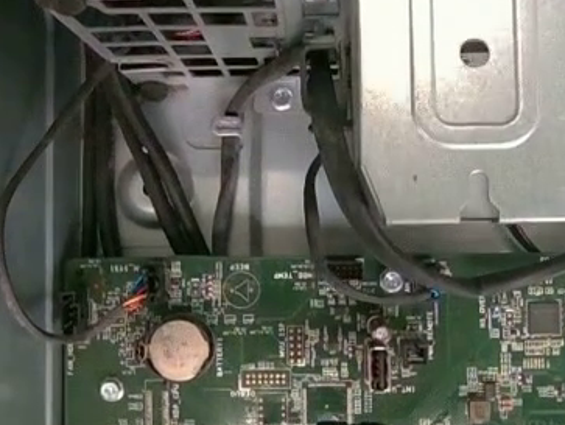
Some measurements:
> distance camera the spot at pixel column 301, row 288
20.9 cm
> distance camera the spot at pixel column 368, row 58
12.8 cm
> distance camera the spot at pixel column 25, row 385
19.0 cm
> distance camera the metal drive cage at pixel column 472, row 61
12.7 cm
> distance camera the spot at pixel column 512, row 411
20.4 cm
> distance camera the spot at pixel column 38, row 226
19.9 cm
